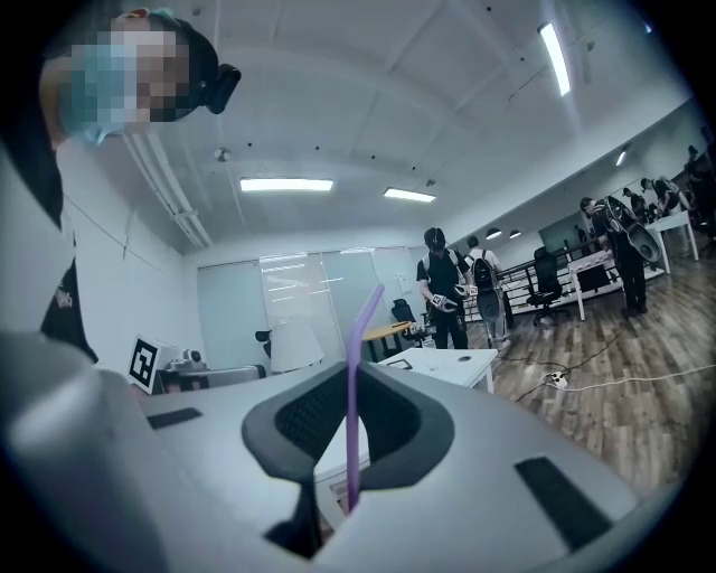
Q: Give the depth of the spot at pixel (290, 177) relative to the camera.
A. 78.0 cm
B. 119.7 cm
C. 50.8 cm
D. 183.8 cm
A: D.
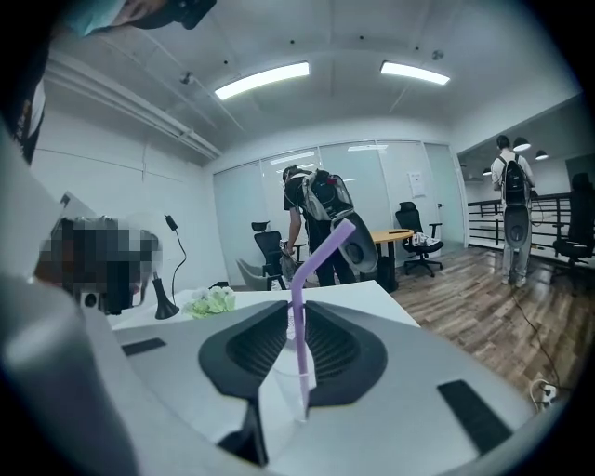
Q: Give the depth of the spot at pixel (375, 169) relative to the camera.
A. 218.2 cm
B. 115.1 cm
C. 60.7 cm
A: A.
